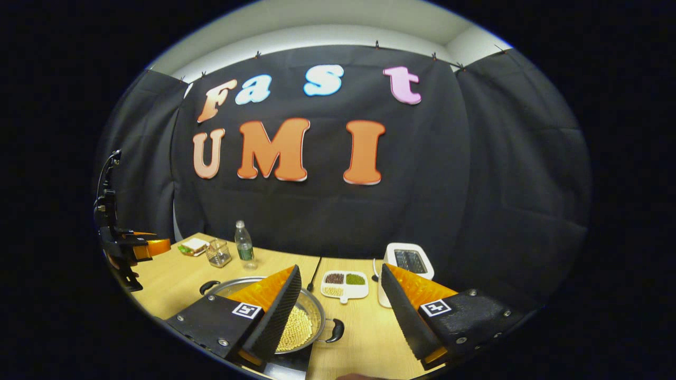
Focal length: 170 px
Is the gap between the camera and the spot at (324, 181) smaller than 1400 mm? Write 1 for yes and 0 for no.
1
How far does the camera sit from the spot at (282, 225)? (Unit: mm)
Around 728 mm.
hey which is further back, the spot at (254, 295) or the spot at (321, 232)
I'd go with the spot at (321, 232).
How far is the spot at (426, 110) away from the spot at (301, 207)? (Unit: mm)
~756 mm
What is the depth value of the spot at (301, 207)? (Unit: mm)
Around 707 mm.
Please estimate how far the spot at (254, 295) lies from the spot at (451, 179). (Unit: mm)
roughly 827 mm
